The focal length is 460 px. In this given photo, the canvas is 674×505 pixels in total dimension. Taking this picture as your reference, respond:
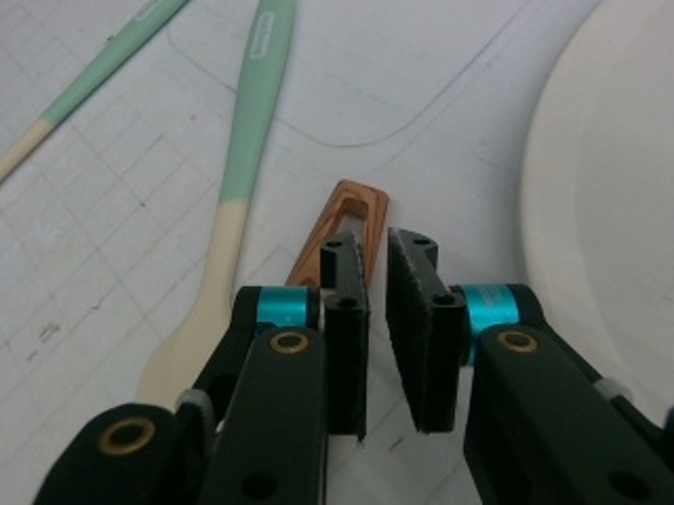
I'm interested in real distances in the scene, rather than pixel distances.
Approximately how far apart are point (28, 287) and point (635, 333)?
0.196 m

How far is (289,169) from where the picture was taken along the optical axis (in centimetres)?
15.4

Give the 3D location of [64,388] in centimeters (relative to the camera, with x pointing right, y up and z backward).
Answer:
(-9.0, -4.5, -14.9)

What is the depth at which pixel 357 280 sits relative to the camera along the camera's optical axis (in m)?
0.084

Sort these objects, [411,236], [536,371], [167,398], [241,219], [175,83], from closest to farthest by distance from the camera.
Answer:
[536,371] < [411,236] < [167,398] < [241,219] < [175,83]

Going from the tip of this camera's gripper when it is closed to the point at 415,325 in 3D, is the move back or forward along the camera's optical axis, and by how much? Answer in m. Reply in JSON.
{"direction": "back", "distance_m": 0.033}

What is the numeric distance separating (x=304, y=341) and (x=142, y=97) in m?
0.170

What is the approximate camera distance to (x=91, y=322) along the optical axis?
156mm

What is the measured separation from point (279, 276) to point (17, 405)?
10.1 centimetres

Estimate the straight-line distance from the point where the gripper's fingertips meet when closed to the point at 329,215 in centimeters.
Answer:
2.5

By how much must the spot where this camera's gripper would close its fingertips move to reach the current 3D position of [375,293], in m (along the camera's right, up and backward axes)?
(0.003, -0.004, -0.001)

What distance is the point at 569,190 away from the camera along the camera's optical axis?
4.38 inches

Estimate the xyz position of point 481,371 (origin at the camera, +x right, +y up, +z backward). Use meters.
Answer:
(0.021, -0.018, -0.068)

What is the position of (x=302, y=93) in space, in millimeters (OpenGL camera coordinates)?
(-13, 58, -166)

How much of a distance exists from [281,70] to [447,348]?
0.132 m

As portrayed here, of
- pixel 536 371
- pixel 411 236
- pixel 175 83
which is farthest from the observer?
pixel 175 83

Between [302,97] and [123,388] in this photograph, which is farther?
[302,97]

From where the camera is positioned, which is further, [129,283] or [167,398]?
[129,283]

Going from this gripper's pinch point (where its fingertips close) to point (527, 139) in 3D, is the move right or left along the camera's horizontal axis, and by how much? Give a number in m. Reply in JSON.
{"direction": "right", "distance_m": 0.043}

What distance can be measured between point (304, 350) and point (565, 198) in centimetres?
7.9

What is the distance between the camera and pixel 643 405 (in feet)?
0.297

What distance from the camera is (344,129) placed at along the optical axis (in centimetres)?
15.4

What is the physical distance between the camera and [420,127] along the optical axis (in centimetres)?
14.5

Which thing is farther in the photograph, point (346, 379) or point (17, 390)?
point (17, 390)

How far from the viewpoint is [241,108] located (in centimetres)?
16.4

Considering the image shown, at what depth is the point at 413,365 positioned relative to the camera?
0.082m

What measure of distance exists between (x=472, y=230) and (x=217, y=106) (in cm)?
11.1
